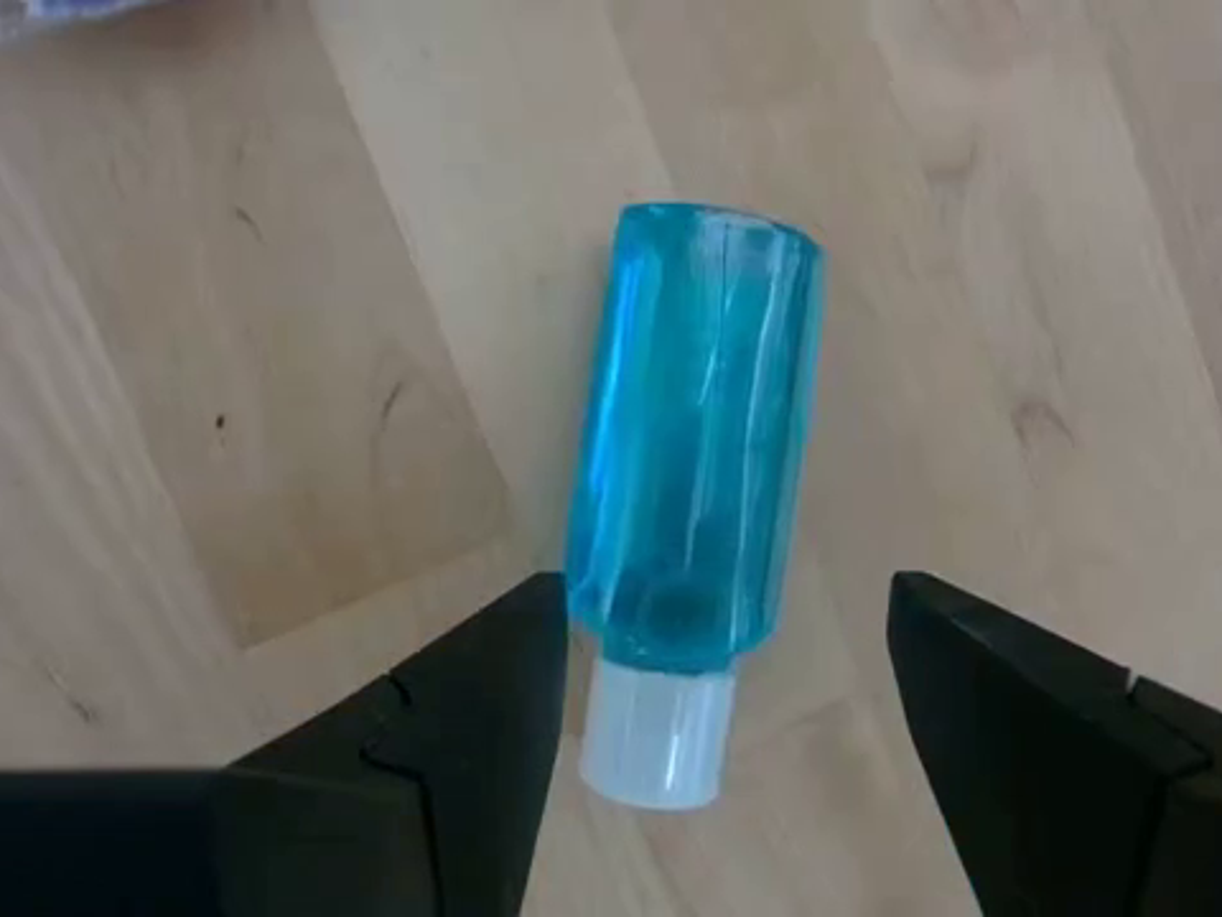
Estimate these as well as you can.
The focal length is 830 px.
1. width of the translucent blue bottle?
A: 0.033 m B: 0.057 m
A
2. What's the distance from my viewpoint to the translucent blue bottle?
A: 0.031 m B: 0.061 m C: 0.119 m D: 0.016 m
C
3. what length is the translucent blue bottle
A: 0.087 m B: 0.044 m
A
